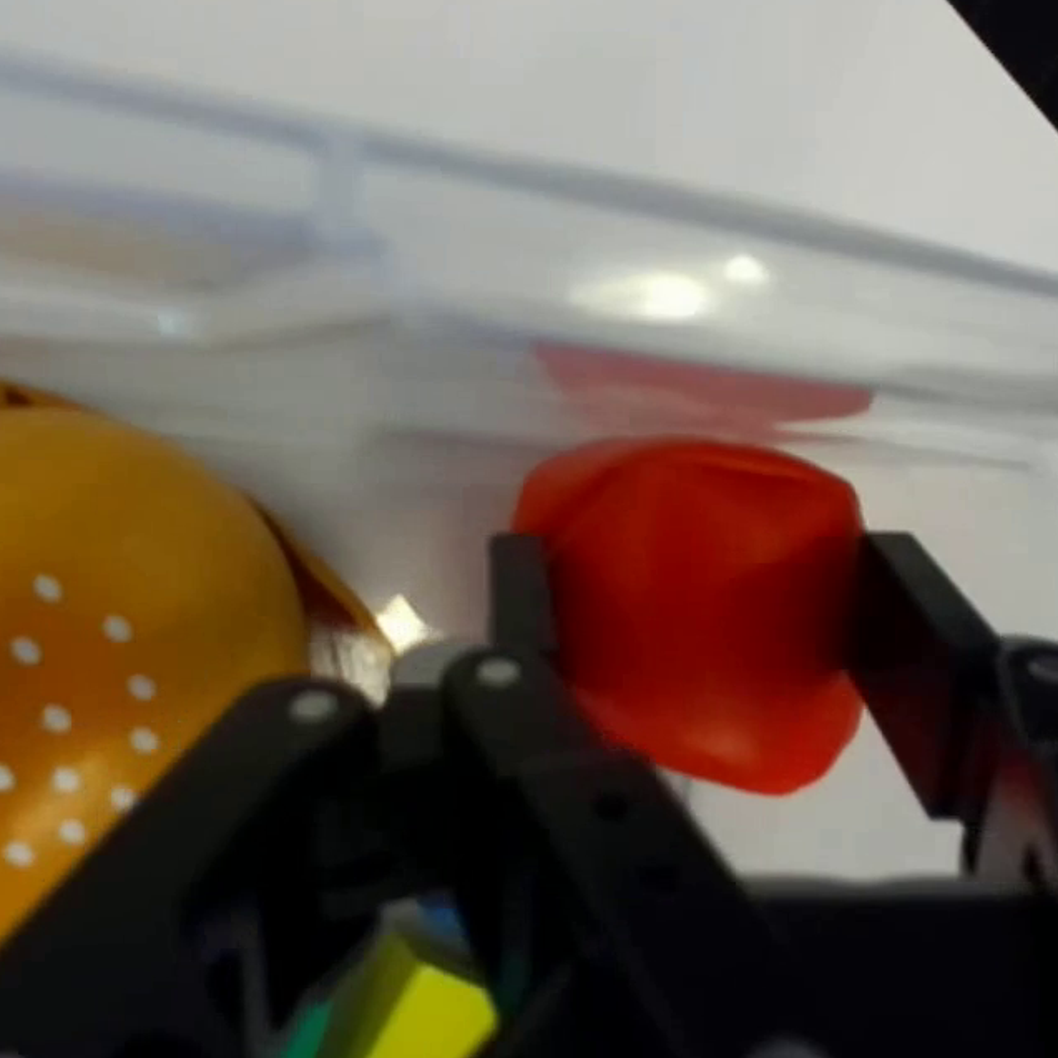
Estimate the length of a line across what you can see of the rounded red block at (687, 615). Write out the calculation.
Actual span ~ 4.4 cm
Endpoints: (687, 439), (687, 776)
Apparent span = 776 - 439 = 337 px
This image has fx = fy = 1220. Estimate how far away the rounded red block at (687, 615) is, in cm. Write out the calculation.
Distance = focal length * actual span / apparent span = 1220 * 4.4 / 337 = 15.9 cm
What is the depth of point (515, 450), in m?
0.199
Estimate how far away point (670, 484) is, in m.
0.158
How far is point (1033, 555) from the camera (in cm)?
23.8
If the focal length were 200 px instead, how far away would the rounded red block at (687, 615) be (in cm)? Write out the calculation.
Distance = focal length * actual span / apparent span = 200 * 4.4 / 337 = 2.6 cm
